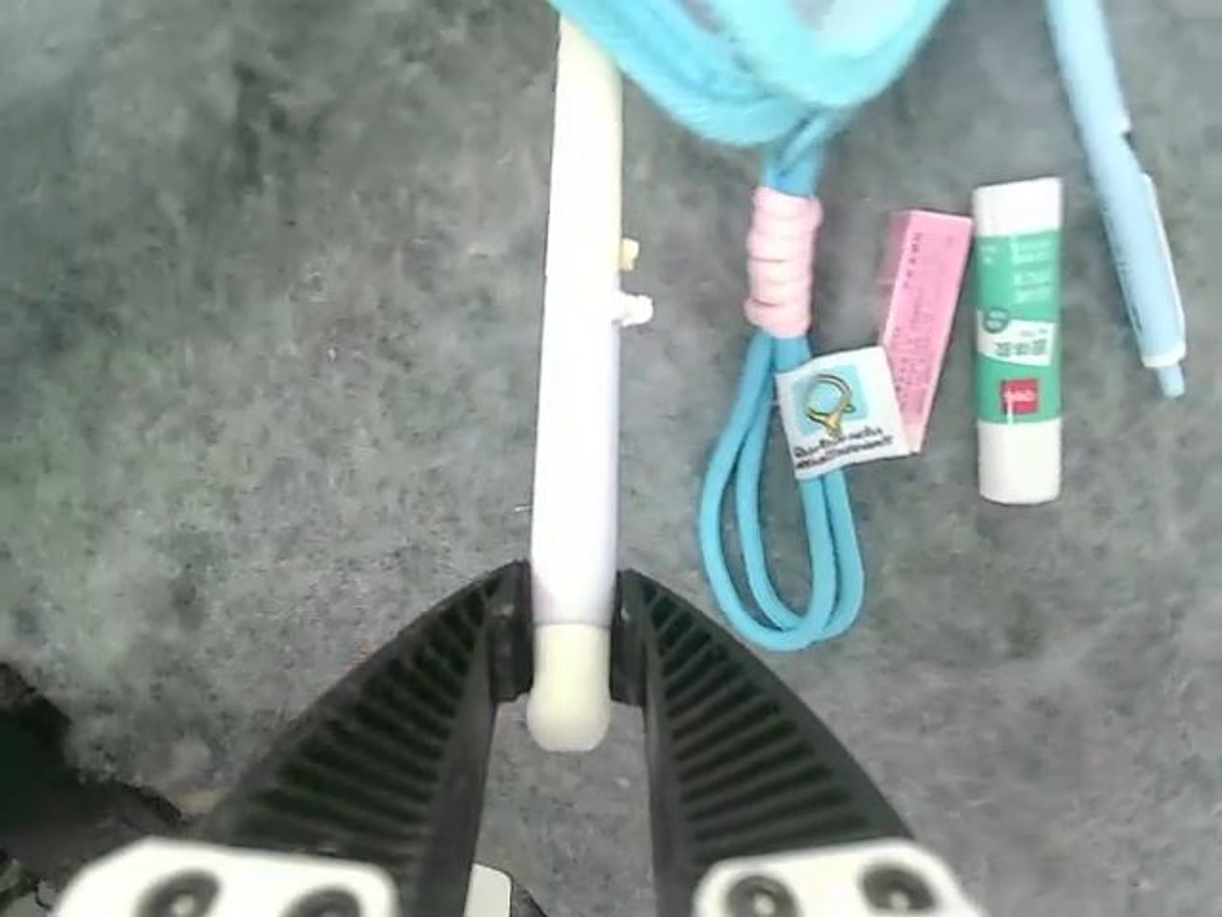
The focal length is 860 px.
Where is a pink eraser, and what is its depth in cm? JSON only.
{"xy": [921, 325], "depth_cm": 21.3}
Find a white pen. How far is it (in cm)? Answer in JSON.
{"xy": [577, 344], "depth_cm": 13.9}
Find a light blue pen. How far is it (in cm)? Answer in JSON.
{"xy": [1112, 172], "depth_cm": 21.7}
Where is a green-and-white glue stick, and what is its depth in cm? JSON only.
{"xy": [1016, 335], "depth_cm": 21.4}
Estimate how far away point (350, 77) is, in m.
0.20
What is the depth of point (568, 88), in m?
0.15
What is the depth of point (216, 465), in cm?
21.9
